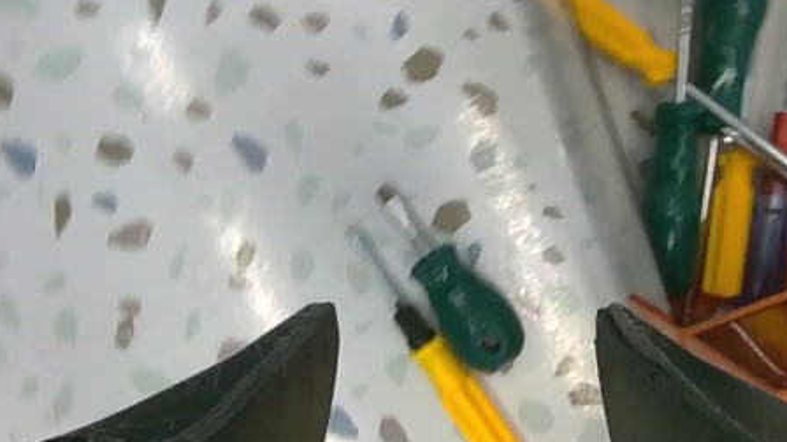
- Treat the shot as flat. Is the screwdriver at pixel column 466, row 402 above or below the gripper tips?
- Below.
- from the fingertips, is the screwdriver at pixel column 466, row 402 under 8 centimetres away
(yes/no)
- No.
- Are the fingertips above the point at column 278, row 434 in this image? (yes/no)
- Yes.
